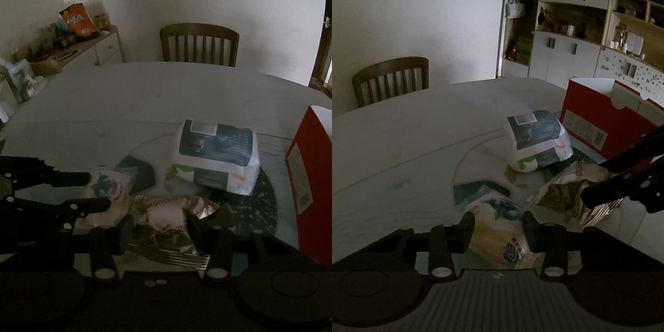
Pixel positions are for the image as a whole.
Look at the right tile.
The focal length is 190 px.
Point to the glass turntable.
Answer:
(474,163)

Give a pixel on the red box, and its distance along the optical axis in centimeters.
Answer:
[596,122], 30.8 centimeters

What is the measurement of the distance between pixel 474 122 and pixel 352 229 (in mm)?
284

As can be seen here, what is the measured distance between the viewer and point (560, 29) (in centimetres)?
191.1

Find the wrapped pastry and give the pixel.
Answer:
[500, 229]

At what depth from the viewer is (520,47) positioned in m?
2.450

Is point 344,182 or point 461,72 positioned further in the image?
point 461,72

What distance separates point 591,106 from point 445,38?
1042mm

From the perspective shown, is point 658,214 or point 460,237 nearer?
point 460,237

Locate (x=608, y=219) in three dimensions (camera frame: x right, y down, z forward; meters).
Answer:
(0.146, 0.070, 0.214)

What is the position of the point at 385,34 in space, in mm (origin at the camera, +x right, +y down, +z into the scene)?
(-608, -713, 718)

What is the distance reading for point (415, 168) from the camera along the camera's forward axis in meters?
0.256

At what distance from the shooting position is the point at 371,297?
0.038 metres

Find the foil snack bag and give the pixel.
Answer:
(572, 196)

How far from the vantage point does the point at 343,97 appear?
2.506 feet

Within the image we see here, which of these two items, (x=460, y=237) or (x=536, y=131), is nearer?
(x=460, y=237)

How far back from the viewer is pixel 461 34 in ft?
3.209

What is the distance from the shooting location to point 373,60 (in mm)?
769

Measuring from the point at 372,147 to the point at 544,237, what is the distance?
320 mm

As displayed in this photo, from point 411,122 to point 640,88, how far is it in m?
2.071

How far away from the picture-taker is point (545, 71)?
89.92 inches

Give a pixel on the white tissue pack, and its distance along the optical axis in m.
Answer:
(536, 138), 0.263 m
